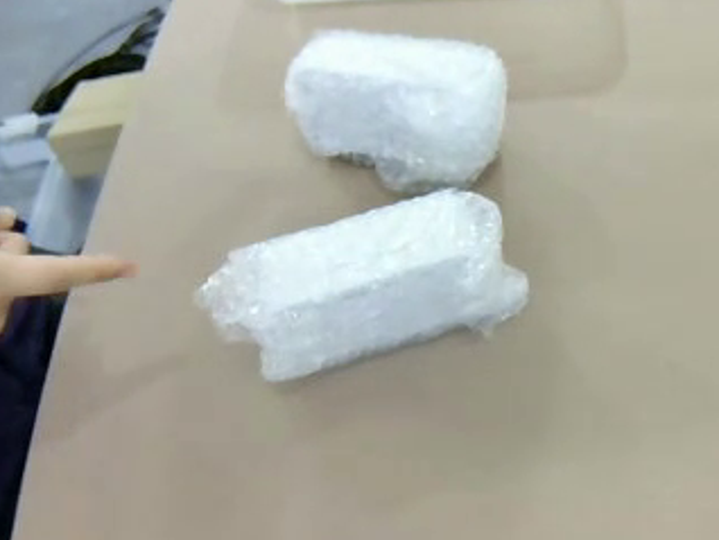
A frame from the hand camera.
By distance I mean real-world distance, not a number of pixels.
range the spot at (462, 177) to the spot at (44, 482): 35.4 cm
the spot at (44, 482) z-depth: 52.2 cm
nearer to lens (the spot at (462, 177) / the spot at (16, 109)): The spot at (462, 177)
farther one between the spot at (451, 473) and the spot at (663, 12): The spot at (663, 12)
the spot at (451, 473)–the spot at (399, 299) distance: 10.7 cm
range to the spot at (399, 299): 47.4 cm
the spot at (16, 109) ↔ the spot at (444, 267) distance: 210.4 cm
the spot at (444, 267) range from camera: 46.1 cm
